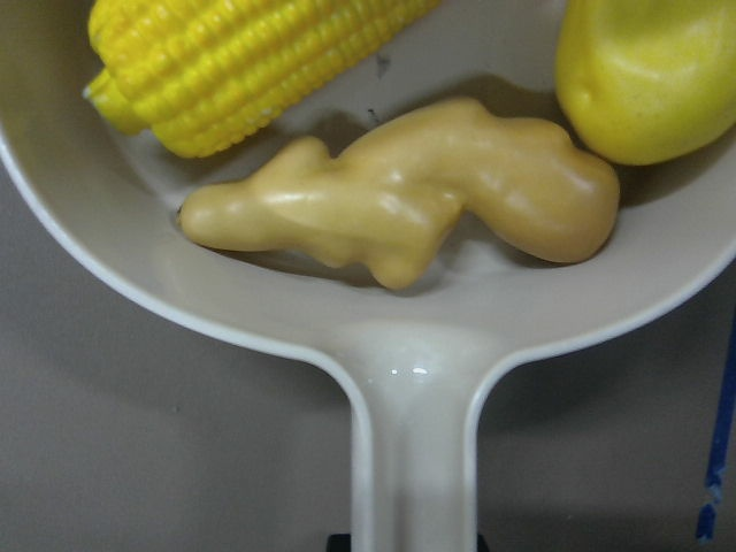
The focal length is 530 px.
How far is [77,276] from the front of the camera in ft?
0.57

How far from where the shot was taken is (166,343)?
18.1 cm

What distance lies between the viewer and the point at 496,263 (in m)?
0.19

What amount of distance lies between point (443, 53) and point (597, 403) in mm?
154

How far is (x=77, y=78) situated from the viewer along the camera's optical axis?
0.534 feet

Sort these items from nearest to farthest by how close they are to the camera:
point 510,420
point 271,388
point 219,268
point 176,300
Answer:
point 176,300 → point 219,268 → point 271,388 → point 510,420

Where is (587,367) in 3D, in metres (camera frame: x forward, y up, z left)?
(0.224, -0.037, -0.091)

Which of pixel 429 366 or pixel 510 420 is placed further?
pixel 510 420

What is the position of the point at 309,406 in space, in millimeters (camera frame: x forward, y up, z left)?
(195, -46, 21)

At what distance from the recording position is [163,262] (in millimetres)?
156

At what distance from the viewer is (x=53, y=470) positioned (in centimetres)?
17.4

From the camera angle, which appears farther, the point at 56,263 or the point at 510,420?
the point at 510,420

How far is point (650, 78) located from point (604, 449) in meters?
0.15

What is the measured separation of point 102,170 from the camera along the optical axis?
16.5cm

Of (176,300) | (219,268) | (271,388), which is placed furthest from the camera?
(271,388)

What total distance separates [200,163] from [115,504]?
0.389ft

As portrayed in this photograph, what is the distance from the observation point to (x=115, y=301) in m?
0.18

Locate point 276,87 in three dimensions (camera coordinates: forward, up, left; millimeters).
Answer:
(152, 54, 26)

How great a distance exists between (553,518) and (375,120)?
0.18m

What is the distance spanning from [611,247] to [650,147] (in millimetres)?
34

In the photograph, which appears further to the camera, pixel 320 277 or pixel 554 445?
pixel 554 445

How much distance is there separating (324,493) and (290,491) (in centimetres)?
1.3

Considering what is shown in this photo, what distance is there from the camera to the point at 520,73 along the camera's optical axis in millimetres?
198
